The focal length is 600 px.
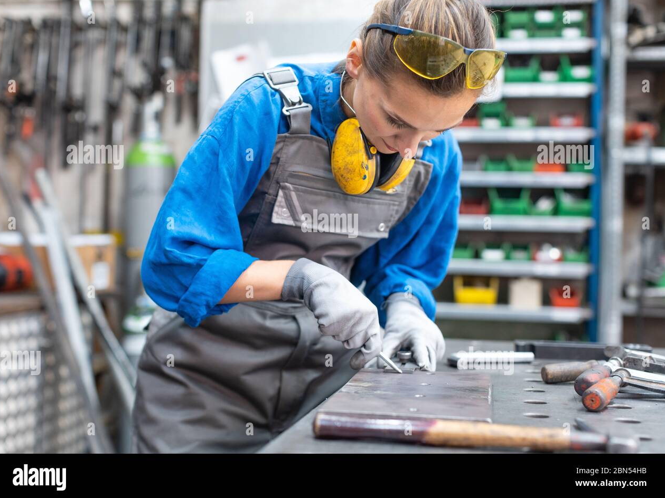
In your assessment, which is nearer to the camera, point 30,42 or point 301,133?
point 301,133

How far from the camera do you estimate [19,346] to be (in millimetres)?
2268

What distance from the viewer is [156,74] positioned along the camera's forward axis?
3584mm

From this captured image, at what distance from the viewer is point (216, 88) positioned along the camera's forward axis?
10.7 feet

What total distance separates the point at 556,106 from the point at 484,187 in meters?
0.70

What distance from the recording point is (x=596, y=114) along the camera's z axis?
344cm

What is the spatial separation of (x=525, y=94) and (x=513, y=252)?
914 mm

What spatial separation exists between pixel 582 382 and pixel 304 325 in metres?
0.56

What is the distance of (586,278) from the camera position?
12.1 ft

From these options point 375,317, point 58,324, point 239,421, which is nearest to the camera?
point 375,317

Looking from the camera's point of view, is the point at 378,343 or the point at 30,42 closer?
the point at 378,343

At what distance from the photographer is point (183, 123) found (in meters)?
3.88

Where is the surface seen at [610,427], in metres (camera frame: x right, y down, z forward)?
(0.35, 0.23, 0.76)

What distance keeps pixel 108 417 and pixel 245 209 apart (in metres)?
2.26

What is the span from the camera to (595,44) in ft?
11.2

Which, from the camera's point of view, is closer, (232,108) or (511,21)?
(232,108)

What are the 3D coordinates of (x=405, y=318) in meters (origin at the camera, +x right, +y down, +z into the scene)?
(0.16, 0.15, 1.31)

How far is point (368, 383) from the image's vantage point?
0.93 m

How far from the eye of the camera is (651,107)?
12.5ft

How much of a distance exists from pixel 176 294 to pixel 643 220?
11.5 ft

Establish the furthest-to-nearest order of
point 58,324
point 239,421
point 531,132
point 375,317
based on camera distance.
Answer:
point 531,132 > point 58,324 > point 239,421 > point 375,317

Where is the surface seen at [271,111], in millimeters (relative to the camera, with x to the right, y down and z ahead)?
(-114, -255, 1108)

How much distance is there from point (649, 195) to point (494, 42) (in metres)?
2.81
